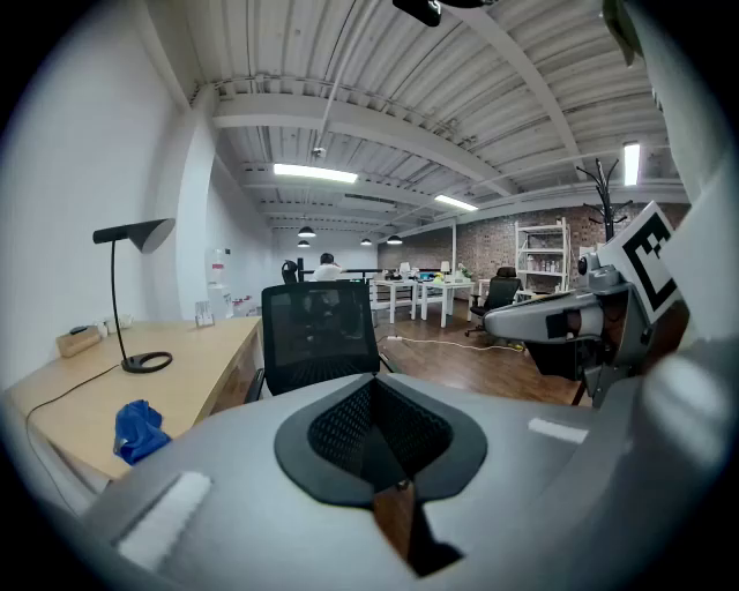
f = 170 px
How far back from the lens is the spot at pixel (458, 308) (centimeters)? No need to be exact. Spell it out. Three hundred ninety-eight centimetres.
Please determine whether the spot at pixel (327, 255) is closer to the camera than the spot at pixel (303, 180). Yes.
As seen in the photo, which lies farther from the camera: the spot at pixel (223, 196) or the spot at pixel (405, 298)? The spot at pixel (405, 298).
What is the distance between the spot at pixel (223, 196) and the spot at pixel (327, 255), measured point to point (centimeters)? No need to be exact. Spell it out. One hundred ninety-four centimetres.
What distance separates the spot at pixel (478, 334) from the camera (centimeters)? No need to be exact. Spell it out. Two hundred fifty-one centimetres.
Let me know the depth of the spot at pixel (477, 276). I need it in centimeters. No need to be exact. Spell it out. Four hundred thirty-five centimetres.
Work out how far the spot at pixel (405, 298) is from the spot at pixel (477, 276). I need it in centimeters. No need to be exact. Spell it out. Two hundred ten centimetres.
